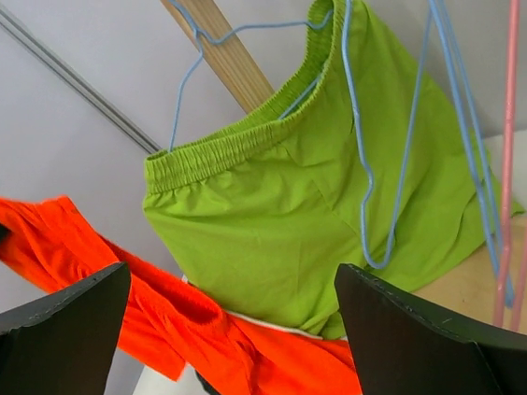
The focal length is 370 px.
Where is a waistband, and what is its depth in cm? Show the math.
Position in the image: (208, 156)
Endpoints: (173, 189), (341, 31)
Size in the image = sqrt((341 - 173)^2 + (189 - 31)^2) = 231 px
Real size ≈ 26.6 cm
Depth = focal length * real size / size in the image = 370 * 26.6 / 231 = 42.6 cm
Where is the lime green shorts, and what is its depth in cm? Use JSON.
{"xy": [252, 204], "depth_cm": 45.3}
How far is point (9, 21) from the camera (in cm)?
81.0
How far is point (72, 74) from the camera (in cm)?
90.2
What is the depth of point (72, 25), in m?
0.804
